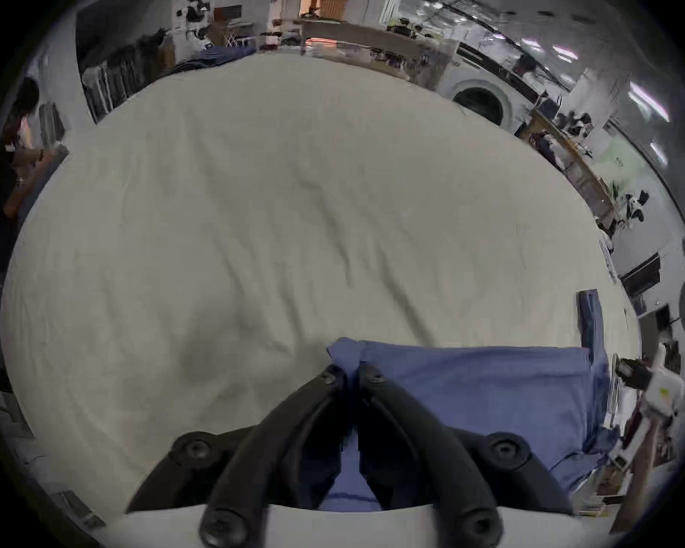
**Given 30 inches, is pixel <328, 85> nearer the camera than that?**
Yep.

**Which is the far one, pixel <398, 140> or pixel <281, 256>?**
Pixel <398, 140>, by depth.

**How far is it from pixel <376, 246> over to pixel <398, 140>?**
It's about 7.8 inches.

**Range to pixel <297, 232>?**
Somewhere near 6.7 inches.

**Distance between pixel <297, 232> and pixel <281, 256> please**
Close to 1.0 inches.

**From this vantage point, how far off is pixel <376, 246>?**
Somewhere near 7.1 inches.

